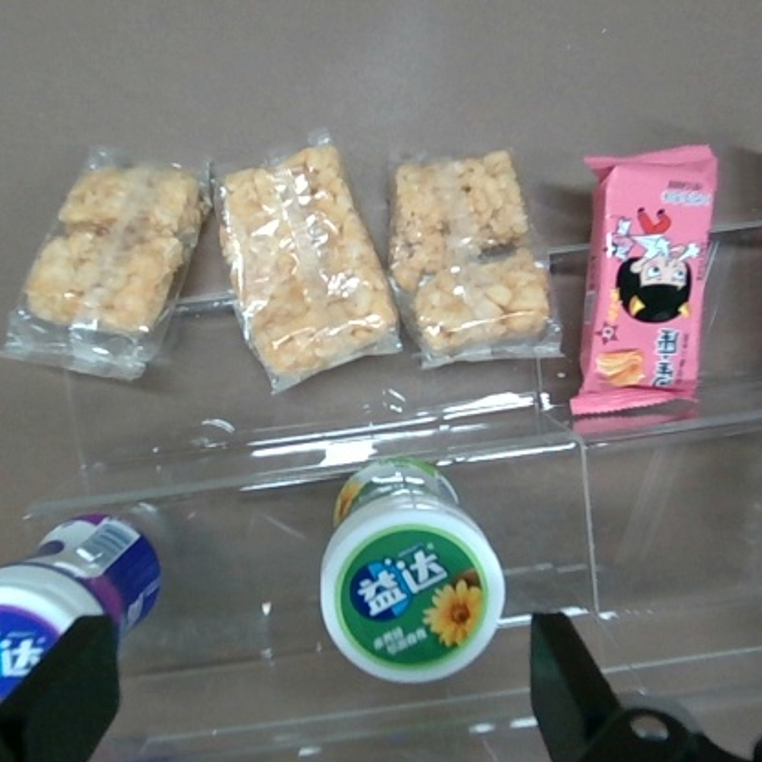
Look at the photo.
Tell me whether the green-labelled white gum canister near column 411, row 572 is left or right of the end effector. From what I can see, right.
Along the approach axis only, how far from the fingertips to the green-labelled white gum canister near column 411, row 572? Around 5.3 cm forward.
